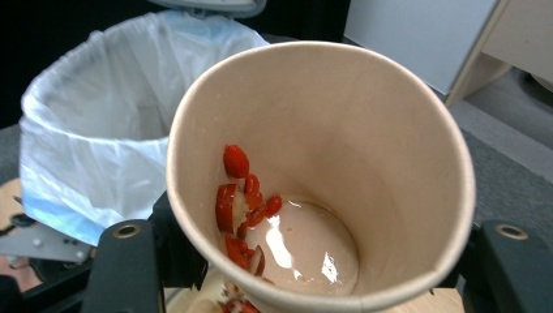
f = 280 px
How far into the scene is the tan paper cup @ x=391, y=162, counting from the camera?
10.2cm
Who's closer to the camera, the point at x=321, y=133 or the point at x=419, y=24?
the point at x=321, y=133
Estimate how far from the lens the point at x=501, y=127 is.
138.2cm
